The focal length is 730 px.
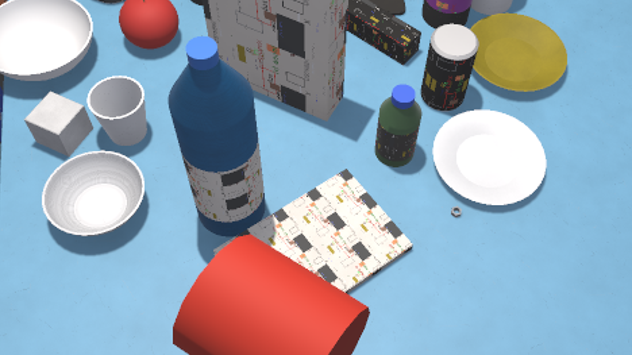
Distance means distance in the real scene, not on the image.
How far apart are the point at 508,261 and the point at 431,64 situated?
0.944ft

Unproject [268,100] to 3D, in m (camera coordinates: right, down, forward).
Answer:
(-0.069, -0.112, 1.074)

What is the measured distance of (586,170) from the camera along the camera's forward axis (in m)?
1.010

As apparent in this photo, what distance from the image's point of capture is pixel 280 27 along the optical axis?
93.6cm

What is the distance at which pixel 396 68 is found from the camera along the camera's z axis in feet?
3.635

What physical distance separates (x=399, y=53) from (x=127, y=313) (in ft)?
1.741

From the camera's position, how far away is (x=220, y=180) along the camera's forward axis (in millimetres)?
839

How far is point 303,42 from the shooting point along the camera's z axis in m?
0.937

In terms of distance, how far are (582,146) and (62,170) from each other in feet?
2.337

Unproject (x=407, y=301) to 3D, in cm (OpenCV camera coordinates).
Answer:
(11.4, 15.5, 90.8)

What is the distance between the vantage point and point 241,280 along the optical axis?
0.414 m

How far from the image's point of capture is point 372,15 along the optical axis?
3.628ft

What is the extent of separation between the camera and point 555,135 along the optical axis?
3.419ft

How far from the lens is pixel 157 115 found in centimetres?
105.9

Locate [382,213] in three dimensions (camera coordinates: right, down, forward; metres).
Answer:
(0.088, 0.048, 0.959)

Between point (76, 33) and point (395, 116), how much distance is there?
51.3 centimetres
